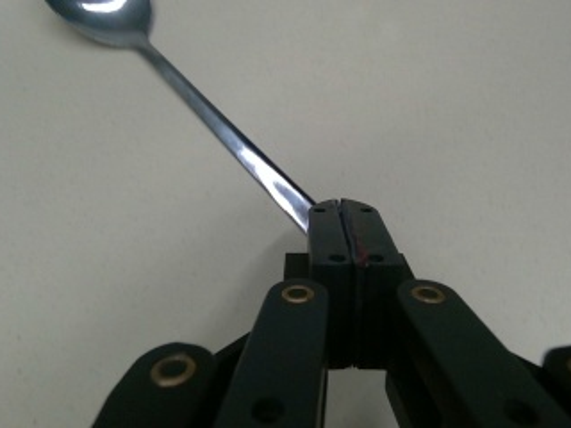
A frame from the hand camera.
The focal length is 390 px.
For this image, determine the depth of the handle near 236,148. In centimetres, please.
13.4 cm

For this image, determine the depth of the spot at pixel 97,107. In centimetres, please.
14.3 cm

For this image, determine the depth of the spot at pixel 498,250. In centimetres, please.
11.7 cm

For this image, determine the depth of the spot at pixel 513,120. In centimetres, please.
13.6 cm

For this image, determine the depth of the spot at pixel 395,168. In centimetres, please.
12.9 cm

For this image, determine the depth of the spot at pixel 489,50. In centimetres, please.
14.9 cm

